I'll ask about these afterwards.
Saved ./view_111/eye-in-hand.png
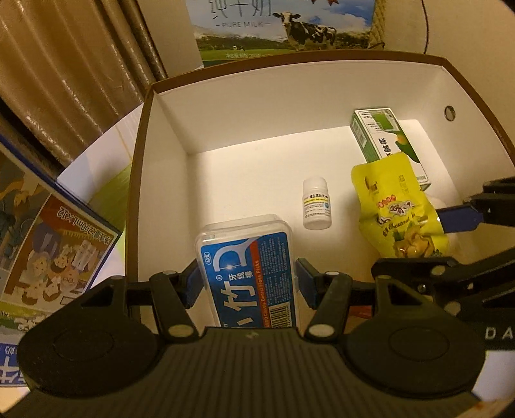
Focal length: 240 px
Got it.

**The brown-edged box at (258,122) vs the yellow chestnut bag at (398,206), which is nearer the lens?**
yellow chestnut bag

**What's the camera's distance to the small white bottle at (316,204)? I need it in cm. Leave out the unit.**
22.3

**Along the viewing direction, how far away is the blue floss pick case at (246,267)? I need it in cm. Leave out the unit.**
12.9

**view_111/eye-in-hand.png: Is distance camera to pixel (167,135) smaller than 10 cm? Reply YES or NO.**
NO

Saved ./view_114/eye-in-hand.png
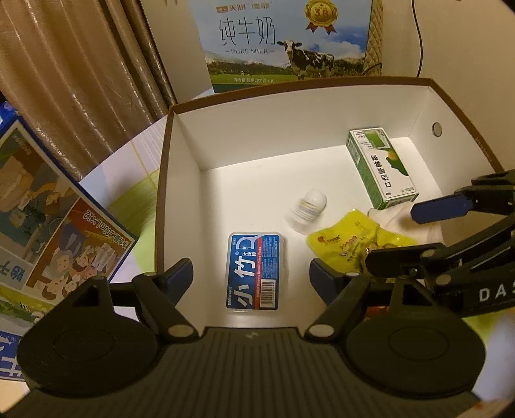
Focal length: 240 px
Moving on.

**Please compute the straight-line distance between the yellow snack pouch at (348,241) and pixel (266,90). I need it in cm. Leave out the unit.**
18.4

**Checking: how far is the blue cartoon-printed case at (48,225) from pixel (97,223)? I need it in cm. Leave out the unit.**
6.1

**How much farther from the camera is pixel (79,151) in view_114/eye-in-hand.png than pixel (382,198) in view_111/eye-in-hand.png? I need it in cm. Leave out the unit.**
92.8

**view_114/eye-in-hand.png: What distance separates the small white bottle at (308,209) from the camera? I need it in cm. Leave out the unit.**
26.5

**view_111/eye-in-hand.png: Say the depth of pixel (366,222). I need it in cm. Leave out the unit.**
14.4

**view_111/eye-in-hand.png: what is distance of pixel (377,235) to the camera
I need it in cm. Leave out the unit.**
14.0

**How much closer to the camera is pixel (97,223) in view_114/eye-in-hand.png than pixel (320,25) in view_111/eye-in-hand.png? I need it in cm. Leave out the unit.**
4.0

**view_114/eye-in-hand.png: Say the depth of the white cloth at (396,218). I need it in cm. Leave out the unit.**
22.7

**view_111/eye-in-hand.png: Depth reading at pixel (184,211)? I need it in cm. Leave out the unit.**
24.1

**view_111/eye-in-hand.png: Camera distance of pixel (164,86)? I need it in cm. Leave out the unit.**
19.8

